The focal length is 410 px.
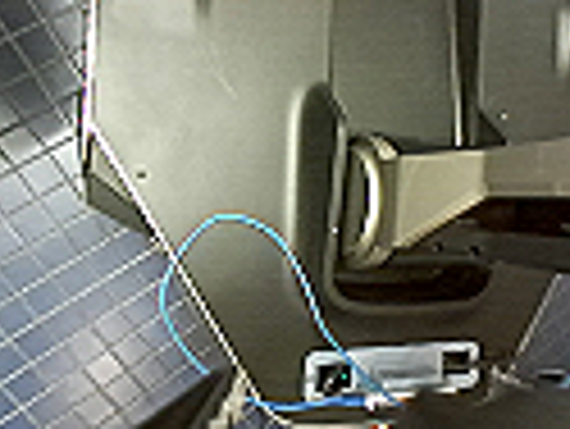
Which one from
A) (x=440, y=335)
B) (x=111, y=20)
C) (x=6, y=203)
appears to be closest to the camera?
(x=111, y=20)

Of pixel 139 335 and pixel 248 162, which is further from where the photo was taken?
pixel 139 335

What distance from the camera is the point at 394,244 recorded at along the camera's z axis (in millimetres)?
318

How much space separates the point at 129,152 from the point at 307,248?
0.184 metres

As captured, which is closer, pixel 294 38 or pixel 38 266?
pixel 294 38

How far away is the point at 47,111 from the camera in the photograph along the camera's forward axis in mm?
598

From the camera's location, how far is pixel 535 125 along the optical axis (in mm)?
515

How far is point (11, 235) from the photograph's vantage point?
60.3 cm

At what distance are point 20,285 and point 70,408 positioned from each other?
22.1cm

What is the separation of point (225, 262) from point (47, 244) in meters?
0.384

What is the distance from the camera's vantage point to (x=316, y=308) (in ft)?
1.362

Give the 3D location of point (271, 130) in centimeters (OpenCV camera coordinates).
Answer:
(-1.3, -8.2, 39.9)

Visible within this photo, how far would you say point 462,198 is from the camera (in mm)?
272

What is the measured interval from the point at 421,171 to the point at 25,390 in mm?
682

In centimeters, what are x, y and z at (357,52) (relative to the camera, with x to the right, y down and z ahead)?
(8.3, -18.4, 46.9)

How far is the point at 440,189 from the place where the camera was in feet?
0.942

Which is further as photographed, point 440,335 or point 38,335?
point 38,335

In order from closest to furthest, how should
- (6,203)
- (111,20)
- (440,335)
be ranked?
(111,20), (440,335), (6,203)

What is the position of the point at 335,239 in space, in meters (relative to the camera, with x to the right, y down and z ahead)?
(0.047, 0.024, 0.386)

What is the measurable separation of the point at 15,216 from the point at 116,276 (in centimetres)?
16.7

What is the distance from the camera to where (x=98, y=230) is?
2.100 feet

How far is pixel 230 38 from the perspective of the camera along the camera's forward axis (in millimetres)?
391

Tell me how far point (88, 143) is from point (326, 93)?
0.223 m
